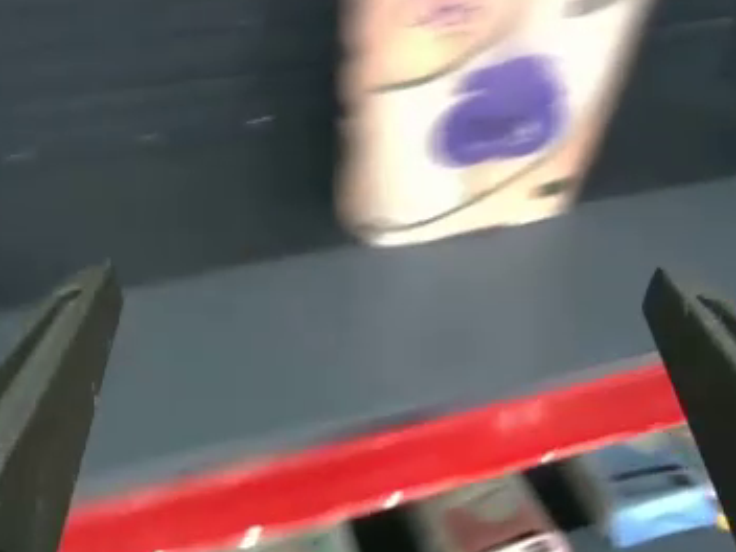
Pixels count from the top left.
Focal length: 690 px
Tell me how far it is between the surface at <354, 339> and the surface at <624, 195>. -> about 24.3 cm
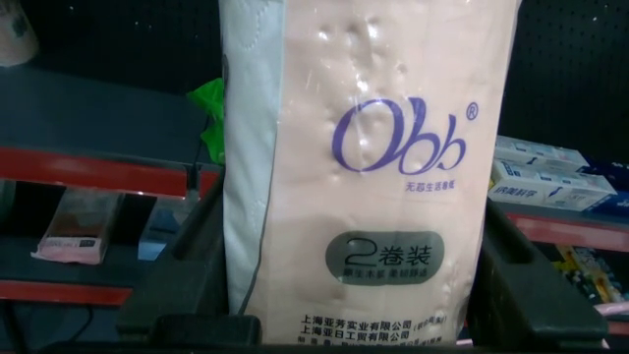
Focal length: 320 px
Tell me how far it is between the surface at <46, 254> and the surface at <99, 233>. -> about 9.8 cm
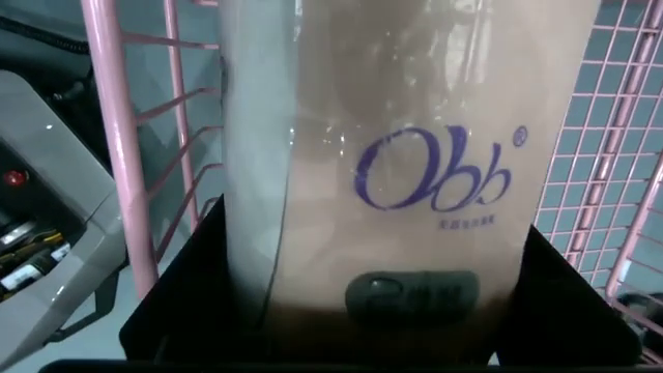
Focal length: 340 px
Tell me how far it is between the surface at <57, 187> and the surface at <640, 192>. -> about 80.1 cm
